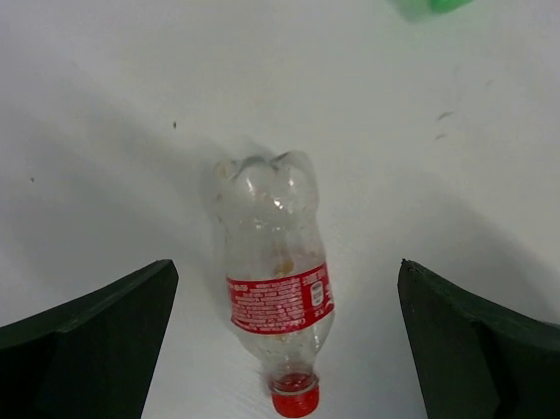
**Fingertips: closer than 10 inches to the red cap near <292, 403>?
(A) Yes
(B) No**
A

